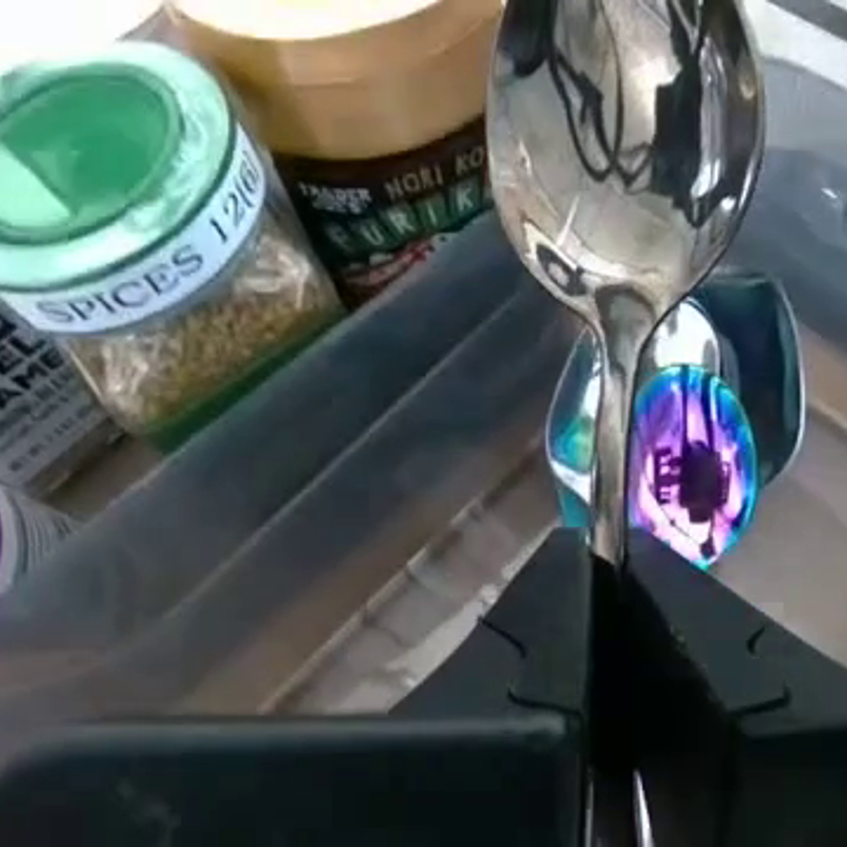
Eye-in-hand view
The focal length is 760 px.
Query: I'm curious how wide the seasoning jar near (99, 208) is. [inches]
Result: approximately 1.6 inches
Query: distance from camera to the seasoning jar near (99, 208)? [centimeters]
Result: approximately 9.9 centimeters
